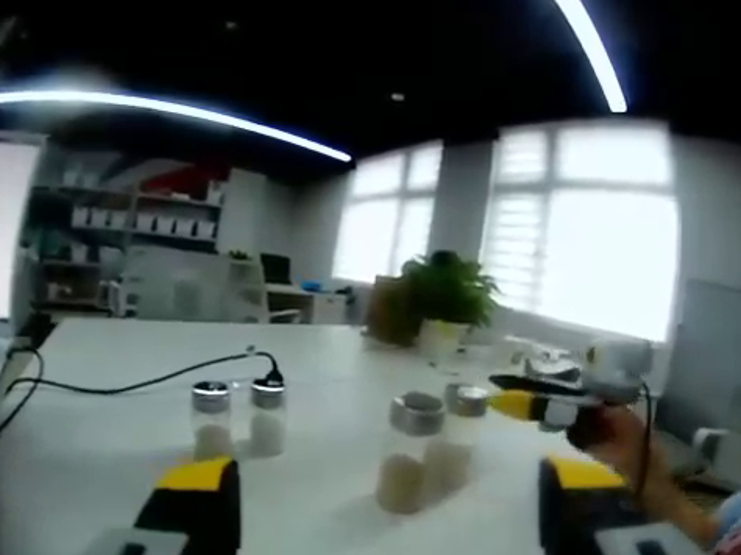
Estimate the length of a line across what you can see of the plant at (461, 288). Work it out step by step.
True span: about 32.2 cm
Edges: (406, 288), (496, 288)
Span in the image = 496 - 406 = 90 px
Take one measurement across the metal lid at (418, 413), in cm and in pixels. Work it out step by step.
True span: about 5.0 cm
Edges: (390, 413), (443, 413)
Span in the image = 443 - 390 = 53 px
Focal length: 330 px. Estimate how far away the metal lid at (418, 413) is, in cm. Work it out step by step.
Depth = focal length * true span / span in the image = 330 * 5.0 / 53 = 31.1 cm
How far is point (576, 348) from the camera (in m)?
2.181
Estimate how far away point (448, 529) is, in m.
0.279
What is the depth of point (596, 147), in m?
2.006
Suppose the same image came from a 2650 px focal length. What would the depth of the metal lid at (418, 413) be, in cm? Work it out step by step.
Depth = focal length * true span / span in the image = 2650 * 5.0 / 53 = 250.0 cm
